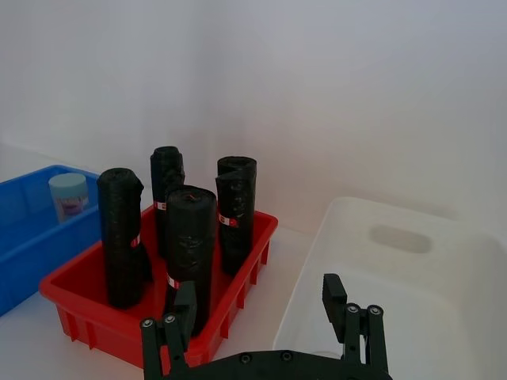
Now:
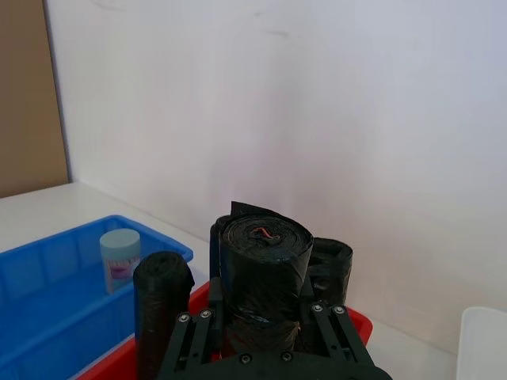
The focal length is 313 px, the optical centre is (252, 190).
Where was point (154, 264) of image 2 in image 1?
[112, 174]
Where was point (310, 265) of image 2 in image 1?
[227, 172]
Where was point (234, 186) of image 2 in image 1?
[166, 133]
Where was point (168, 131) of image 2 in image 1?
[98, 86]
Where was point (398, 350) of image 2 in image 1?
[300, 243]
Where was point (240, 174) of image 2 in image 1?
[170, 122]
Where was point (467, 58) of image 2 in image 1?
[332, 23]
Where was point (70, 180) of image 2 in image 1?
out of view
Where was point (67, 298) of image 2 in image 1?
[23, 236]
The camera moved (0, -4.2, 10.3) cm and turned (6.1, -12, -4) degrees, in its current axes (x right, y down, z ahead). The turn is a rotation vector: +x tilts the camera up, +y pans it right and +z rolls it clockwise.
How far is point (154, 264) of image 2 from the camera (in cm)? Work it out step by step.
In image 1: (112, 174)
Lens distortion: small
With the camera's turn undone = (112, 174) rotated by (-6.1, 12, 4) degrees = (185, 201)
Shift in y = 201 - 264 = -63 px
Pixels from centre = 201 - 190 = 11 px
Depth = (focal length * move down - pixels from centre * move ahead) / shift = (313 * (-4.2) - 11 * 10.3) / (-63) = (-1314.6 - 113.3) / (-63) = -1427.9 / (-63) = 22.7 cm
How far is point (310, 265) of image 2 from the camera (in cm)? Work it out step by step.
In image 1: (227, 172)
Lens distortion: small
With the camera's turn undone = (227, 172) rotated by (-6.1, 12, 4) degrees = (293, 206)
Shift in y = 206 - 265 = -59 px
Pixels from centre = 206 - 190 = 16 px
Depth = (focal length * move down - pixels from centre * move ahead) / shift = (313 * (-4.2) - 16 * 10.3) / (-59) = (-1314.6 - 164.8) / (-59) = -1479.4 / (-59) = 25.1 cm
